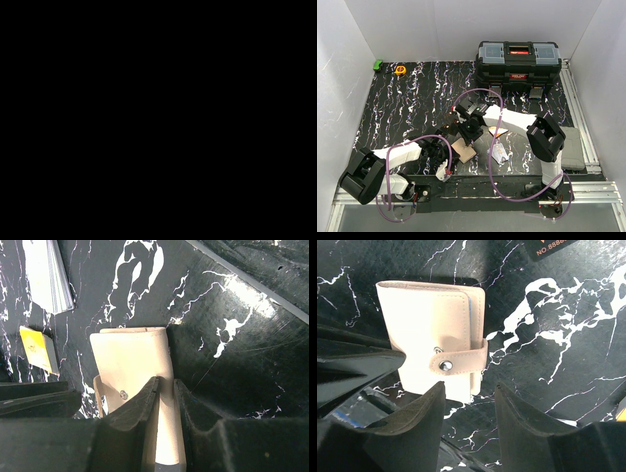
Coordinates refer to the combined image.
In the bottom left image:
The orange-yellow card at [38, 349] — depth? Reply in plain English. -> It's about 28.2 cm away.
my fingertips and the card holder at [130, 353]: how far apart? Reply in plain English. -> Distance is 3.4 cm.
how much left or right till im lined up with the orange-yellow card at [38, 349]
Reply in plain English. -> My estimate is 17.6 cm left.
